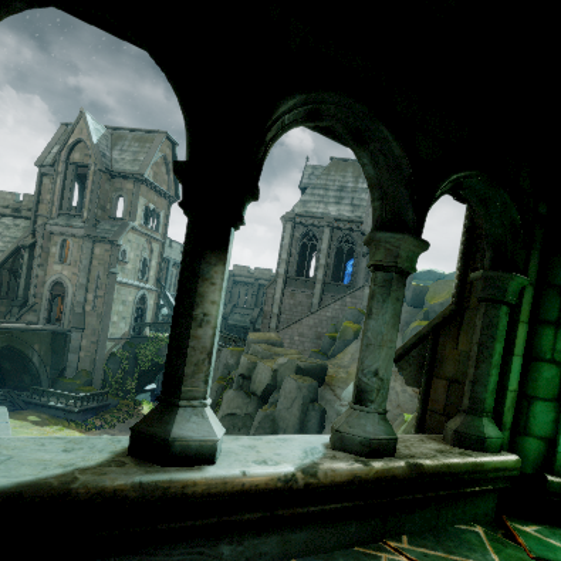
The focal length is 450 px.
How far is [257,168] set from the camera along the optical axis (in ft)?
8.66

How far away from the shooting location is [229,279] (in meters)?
60.3

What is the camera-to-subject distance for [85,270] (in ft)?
119

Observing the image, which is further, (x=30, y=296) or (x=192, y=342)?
(x=30, y=296)

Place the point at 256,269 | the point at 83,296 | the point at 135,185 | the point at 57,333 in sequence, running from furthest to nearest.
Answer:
the point at 256,269 → the point at 135,185 → the point at 83,296 → the point at 57,333

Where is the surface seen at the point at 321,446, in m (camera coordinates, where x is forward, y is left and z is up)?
(3.03, -0.29, -1.16)

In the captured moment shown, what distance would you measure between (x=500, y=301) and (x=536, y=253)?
62cm

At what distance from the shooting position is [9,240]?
40.4m

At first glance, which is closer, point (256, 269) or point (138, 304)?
point (138, 304)

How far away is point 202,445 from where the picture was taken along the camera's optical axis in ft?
7.44

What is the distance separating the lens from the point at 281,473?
7.80ft

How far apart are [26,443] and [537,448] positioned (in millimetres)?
3981

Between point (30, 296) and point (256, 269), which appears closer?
point (30, 296)

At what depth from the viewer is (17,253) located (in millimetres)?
39995

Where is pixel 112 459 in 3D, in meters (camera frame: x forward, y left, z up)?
(2.18, 0.83, -0.89)

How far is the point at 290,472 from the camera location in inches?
95.0

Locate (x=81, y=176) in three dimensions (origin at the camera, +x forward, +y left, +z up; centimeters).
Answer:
(4489, 1855, 940)

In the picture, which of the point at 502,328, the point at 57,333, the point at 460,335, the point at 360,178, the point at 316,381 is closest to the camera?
the point at 502,328

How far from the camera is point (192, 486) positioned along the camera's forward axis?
2095 mm

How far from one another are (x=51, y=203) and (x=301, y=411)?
1083 inches

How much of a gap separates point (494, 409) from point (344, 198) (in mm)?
37673

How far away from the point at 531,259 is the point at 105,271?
36.2 m

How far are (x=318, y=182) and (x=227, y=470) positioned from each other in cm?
4084
